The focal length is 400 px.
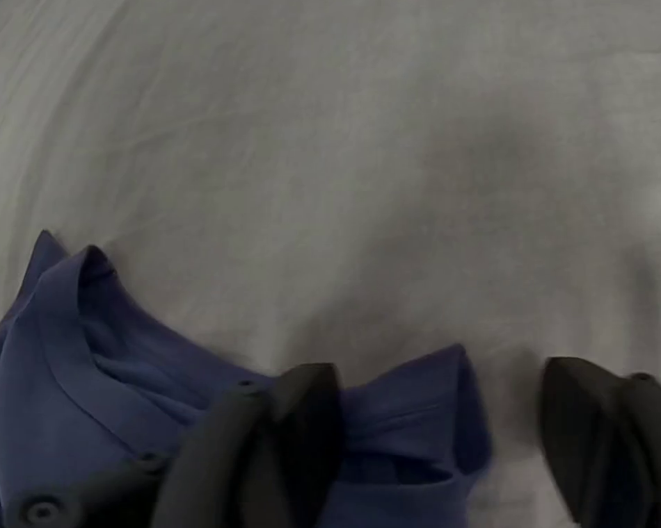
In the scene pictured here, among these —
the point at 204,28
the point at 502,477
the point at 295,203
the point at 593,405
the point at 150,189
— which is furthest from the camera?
the point at 204,28

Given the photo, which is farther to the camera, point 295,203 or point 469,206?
point 295,203

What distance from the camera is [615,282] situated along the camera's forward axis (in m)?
0.103

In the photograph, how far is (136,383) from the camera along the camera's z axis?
0.163m

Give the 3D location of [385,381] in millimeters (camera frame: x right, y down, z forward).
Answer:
(16, 37, 121)

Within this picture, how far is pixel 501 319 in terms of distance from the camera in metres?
0.114

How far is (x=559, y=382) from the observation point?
9.3 cm

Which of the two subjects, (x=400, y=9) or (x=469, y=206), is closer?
(x=469, y=206)

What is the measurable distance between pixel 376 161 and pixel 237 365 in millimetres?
90

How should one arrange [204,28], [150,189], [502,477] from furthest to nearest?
[204,28]
[150,189]
[502,477]

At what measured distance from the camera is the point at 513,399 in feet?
0.349

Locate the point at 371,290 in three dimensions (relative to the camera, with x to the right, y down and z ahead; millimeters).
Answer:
(13, 9, 131)

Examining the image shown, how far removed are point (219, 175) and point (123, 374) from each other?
0.099 m

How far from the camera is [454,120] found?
13.7cm

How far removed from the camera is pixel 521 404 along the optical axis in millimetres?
105

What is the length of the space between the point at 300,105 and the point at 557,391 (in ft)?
0.485

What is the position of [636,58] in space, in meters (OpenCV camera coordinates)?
(0.128, -0.087, 0.116)

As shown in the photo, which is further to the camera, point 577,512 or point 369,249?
point 369,249

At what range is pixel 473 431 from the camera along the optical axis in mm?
110

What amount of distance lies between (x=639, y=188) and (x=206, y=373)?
0.174 m

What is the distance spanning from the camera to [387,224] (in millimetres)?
135

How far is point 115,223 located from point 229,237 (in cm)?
7.3

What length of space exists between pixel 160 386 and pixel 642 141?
0.709 ft
